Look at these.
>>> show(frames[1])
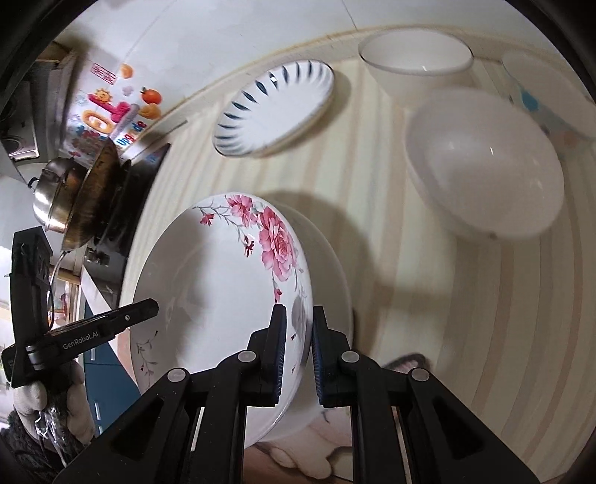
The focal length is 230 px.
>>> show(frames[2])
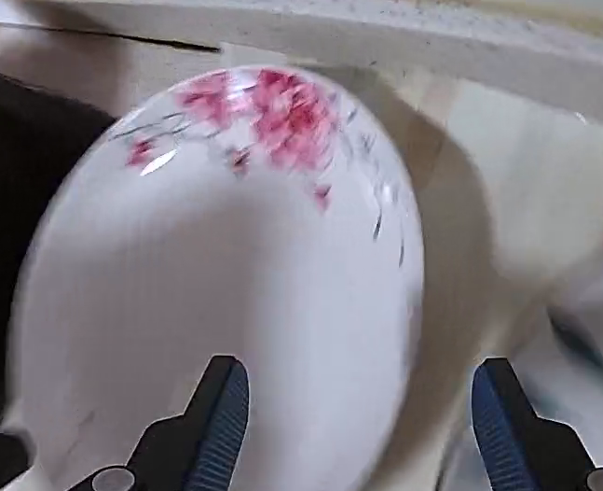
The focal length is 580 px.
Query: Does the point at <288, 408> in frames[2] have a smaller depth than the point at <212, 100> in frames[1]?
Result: Yes
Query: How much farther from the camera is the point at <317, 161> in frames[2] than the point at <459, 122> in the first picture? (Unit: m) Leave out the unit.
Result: 0.109
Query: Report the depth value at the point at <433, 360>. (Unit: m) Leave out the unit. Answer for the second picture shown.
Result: 0.189
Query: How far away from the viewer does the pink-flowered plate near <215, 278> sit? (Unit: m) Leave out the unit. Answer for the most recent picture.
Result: 0.249
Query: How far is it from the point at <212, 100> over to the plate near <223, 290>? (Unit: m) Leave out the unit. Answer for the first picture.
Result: 0.394
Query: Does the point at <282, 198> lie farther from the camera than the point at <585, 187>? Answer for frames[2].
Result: Yes
